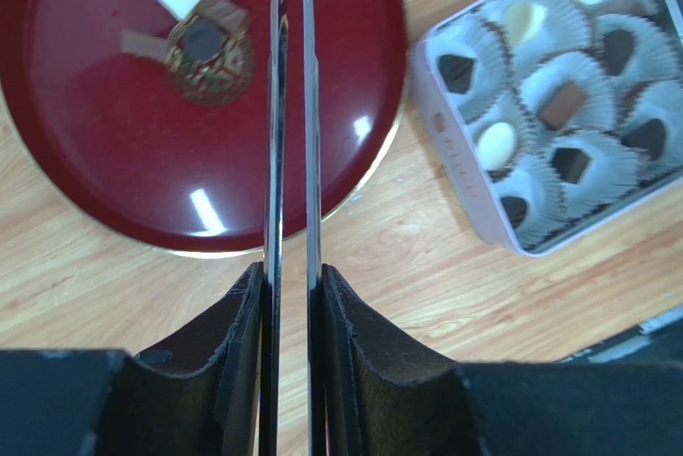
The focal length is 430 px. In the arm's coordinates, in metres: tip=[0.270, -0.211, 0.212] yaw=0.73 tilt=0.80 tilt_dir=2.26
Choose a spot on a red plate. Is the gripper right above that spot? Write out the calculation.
Red plate: pixel (153, 158)
Where the gripper would land: (282, 226)
Gap right in the image ≈ -0.104 m
Gap up in the image ≈ 0.054 m
Image right, in the arm's axes = (cos(yaw), sin(yaw)) = (cos(0.73), sin(0.73)) = (0.745, 0.667)
Image up, in the arm's axes = (-sin(yaw), cos(yaw)) = (-0.667, 0.745)
Move = gap right · image right + gap up · image up = -0.104 · (0.745, 0.667) + 0.054 · (-0.667, 0.745) = (-0.113, -0.029) m
New position = tip + move = (0.270, -0.211) + (-0.113, -0.029) = (0.157, -0.240) m
Distance to move = √((-0.113)² + (-0.029)²) = 0.117 m
Lined up (within 0.02 m)? 0.117 ≥ 0.02, so no
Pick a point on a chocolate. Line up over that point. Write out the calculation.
Chocolate: pixel (563, 107)
Where the gripper would land: (282, 226)
Gap right in the image ≈ 0.217 m
Gap up in the image ≈ 0.097 m
Image right, in the arm's axes = (cos(yaw), sin(yaw)) = (cos(0.73), sin(0.73)) = (0.745, 0.667)
Image up, in the arm's axes = (-sin(yaw), cos(yaw)) = (-0.667, 0.745)
Move = gap right · image right + gap up · image up = 0.217 · (0.745, 0.667) + 0.097 · (-0.667, 0.745) = (0.097, 0.217) m
New position = tip + move = (0.270, -0.211) + (0.097, 0.217) = (0.367, 0.006) m
Distance to move = √(0.097² + 0.217²) = 0.238 m
Lined up to begin with (within 0.02 m)? 0.238 ≥ 0.02, so no
